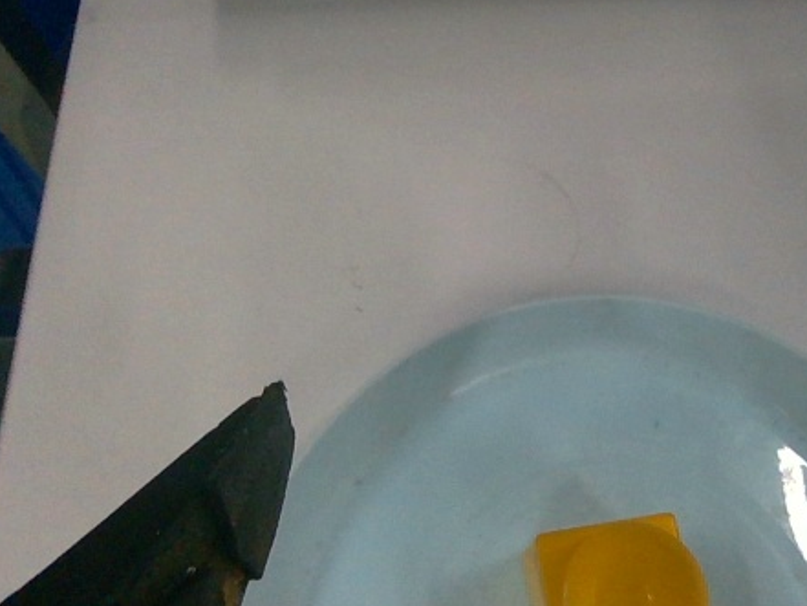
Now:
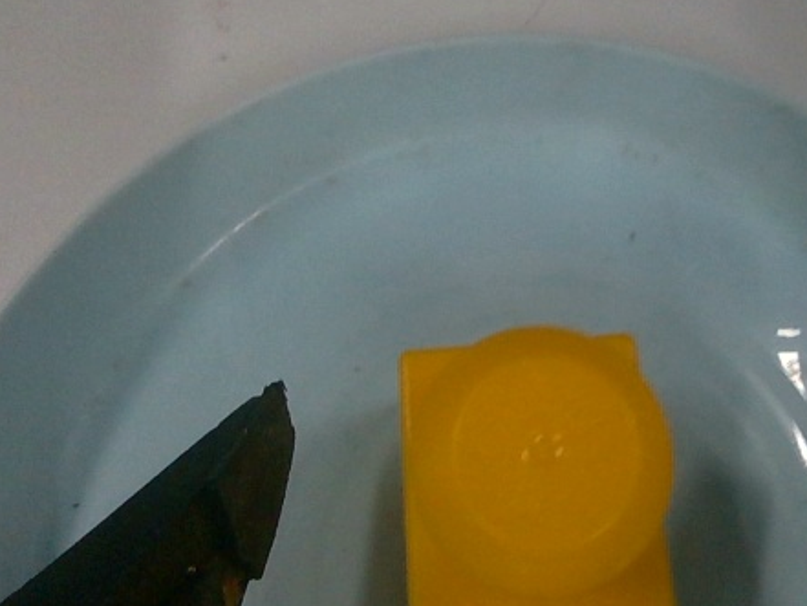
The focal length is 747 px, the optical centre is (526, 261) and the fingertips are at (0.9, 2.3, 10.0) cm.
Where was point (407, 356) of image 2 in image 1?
[540, 536]
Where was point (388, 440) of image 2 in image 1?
[507, 585]
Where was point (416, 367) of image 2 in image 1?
[547, 543]
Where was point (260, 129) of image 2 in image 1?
[404, 372]
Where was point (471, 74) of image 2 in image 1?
[538, 321]
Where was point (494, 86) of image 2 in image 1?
[554, 327]
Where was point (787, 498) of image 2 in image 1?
out of view
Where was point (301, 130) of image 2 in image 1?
[429, 369]
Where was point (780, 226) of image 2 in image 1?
[755, 408]
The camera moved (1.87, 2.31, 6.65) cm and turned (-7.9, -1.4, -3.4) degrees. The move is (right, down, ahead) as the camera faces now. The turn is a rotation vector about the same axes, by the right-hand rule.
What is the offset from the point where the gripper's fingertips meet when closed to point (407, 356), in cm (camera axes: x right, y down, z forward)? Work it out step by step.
Same point in image 1: (540, 536)
Lens distortion: small
Corrected for the turn = (540, 536) rotated by (7.9, 1.4, 3.4) degrees = (545, 425)
Parallax in x = 545 - 407 = 138 px
Pixels from centre = 545 - 526 = 19 px
Depth = (focal length * move right - pixels from centre * move ahead) / parallax = (747 * 1.87 - 19 * 6.65) / 138 = (1396.89 - 126.35) / 138 = 1270.54 / 138 = 9.2 cm
Right of the camera = (x - centre x) * depth / focal length = (407 - 526) * 9.2 / 747 = -1.5 cm
Down from the camera = (y - centre y) * depth / focal length = (356 - 261) * 9.2 / 747 = 1.2 cm
Offset = (right, down, depth) - fingertips = (-1.5, 1.2, 9.2) - (0.9, 2.3, 10.0) = (-2.4, -1.1, -0.8) cm
Between the fingers? maybe
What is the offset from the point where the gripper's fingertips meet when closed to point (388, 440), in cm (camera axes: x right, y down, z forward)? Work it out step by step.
Same point in image 1: (507, 585)
Lens distortion: small
Corrected for the turn = (507, 585) rotated by (7.9, 1.4, 3.4) degrees = (510, 468)
Parallax in x = 510 - 388 = 122 px
Pixels from centre = 510 - 526 = -16 px
Depth = (focal length * move right - pixels from centre * move ahead) / parallax = (747 * 1.87 - (-16) * 6.65) / 122 = (1396.89 - (-106.4)) / 122 = 1503.29 / 122 = 12.3 cm
Right of the camera = (x - centre x) * depth / focal length = (388 - 526) * 12.3 / 747 = -2.3 cm
Down from the camera = (y - centre y) * depth / focal length = (440 - 261) * 12.3 / 747 = 2.9 cm
Offset = (right, down, depth) - fingertips = (-2.3, 2.9, 12.3) - (0.9, 2.3, 10.0) = (-3.2, 0.6, 2.3) cm
Between the fingers? no
